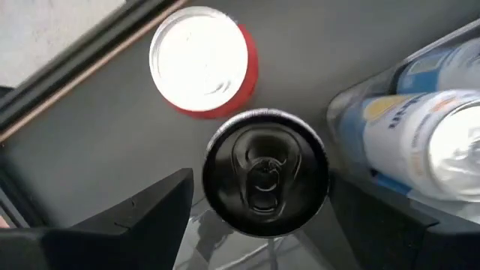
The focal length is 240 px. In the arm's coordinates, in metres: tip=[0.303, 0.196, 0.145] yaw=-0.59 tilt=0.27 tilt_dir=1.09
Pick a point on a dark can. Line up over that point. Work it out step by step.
Dark can: pixel (265, 174)
Spot straight below the gripper: (264, 179)
Offset right in the picture ≈ 0.001 m
Offset up in the picture ≈ 0.004 m
Picture right, in the arm's axes = (cos(yaw), sin(yaw)) = (cos(-0.59), sin(-0.59)) = (0.831, -0.556)
Picture up, in the arm's axes = (-sin(yaw), cos(yaw)) = (0.556, 0.831)
Move = offset right * picture right + offset up * picture up = 0.001 * (0.831, -0.556) + 0.004 * (0.556, 0.831) = (0.003, 0.003) m
Goal = tip + move = (0.303, 0.196) + (0.003, 0.003) = (0.306, 0.199) m
Length of the move = sqrt(0.003^2 + 0.003^2) = 0.004 m
Lined up already (within 0.02 m)? 0.004 < 0.02, so yes
